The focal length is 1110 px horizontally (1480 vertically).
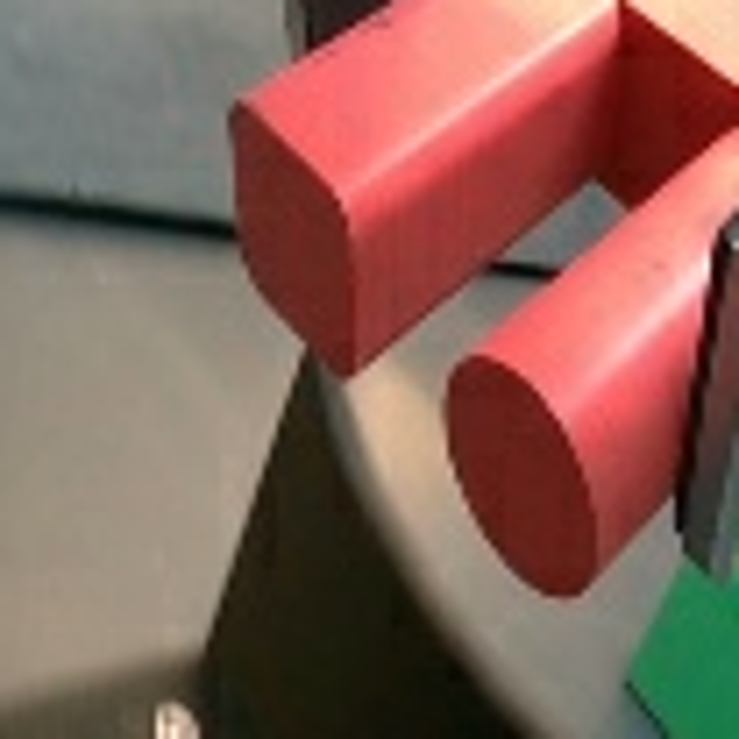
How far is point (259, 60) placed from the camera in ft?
1.560

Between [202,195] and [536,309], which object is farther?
[202,195]

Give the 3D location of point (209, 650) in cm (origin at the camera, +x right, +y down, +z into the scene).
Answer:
(-3.7, 4.9, 26.1)

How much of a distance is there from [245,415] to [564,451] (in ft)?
0.835

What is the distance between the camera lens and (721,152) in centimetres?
13.7

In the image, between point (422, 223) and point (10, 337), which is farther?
point (10, 337)

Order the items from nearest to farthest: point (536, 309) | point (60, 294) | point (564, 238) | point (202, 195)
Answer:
point (536, 309)
point (60, 294)
point (202, 195)
point (564, 238)

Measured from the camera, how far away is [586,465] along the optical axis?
114mm

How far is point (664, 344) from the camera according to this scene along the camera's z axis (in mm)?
120

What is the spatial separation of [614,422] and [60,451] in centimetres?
21.8

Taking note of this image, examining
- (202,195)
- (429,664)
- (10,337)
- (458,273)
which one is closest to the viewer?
(458,273)

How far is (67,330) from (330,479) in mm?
145

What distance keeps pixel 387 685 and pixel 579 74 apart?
11.0cm

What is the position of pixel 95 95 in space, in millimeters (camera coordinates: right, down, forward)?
(-96, -72, 413)

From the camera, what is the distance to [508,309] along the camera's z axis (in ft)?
1.821

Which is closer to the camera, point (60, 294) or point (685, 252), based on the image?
point (685, 252)

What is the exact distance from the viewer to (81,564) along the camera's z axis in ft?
0.903

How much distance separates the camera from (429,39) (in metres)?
0.147

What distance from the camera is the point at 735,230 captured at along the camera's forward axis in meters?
0.111

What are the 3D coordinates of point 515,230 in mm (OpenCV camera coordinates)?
(20, -14, 153)

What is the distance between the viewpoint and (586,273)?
4.97 inches

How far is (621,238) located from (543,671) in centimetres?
22.2

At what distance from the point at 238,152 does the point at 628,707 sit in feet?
0.796
